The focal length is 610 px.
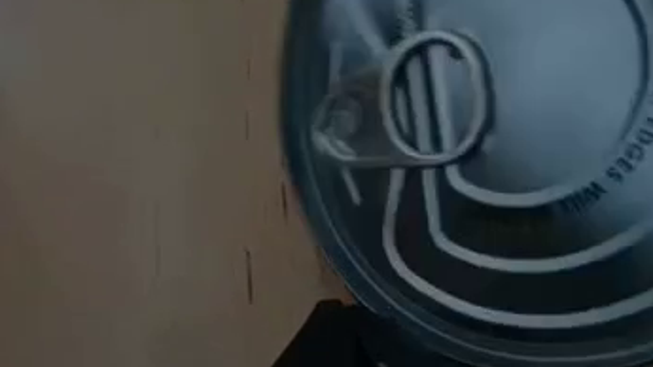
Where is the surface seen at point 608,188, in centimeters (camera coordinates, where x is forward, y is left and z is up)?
(10.0, -4.5, -0.1)

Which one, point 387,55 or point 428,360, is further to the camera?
point 387,55

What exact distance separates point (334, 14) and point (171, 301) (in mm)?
72

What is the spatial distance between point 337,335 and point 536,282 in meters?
0.04

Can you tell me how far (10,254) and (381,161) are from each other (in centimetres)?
10.5

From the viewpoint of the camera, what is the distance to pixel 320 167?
0.388ft

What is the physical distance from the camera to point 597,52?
103 mm

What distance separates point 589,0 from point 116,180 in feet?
0.40

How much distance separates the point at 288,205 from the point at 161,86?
0.218ft

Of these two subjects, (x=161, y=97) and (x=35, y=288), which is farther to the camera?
(x=161, y=97)

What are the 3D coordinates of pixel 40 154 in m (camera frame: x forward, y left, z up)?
(0.180, 0.085, 0.009)

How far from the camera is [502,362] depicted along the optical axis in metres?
0.10

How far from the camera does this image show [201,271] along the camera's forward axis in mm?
142

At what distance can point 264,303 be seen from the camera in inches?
5.27

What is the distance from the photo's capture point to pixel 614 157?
0.10m

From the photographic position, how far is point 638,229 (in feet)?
0.32

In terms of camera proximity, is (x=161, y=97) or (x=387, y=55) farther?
(x=161, y=97)

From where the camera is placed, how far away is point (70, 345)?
136 millimetres

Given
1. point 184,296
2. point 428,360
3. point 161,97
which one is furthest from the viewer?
point 161,97

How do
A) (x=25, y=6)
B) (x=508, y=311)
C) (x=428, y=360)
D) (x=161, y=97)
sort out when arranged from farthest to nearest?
(x=25, y=6), (x=161, y=97), (x=508, y=311), (x=428, y=360)

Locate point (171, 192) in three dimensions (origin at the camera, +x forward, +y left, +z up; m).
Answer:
(0.160, 0.041, -0.002)

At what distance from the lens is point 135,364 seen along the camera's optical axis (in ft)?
0.43

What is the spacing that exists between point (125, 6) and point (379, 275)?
15.9cm
